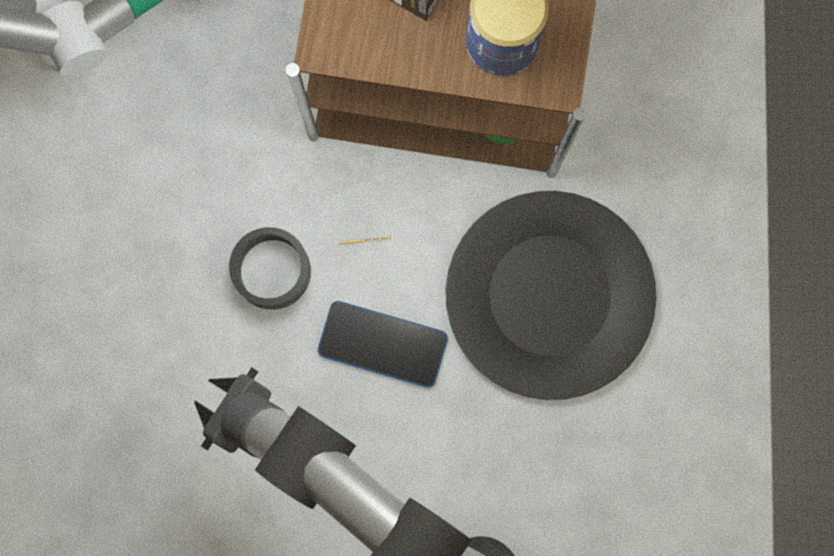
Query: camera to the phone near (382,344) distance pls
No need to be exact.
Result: About 5 ft.
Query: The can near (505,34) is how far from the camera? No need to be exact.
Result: About 4 ft.
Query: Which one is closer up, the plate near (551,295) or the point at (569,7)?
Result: The point at (569,7).
